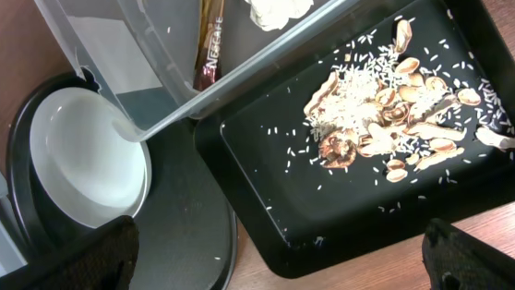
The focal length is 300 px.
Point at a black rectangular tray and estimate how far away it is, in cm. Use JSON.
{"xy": [321, 216], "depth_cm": 32.4}
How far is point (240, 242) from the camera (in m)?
0.362
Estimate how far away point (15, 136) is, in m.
0.411
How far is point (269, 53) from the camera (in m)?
0.199
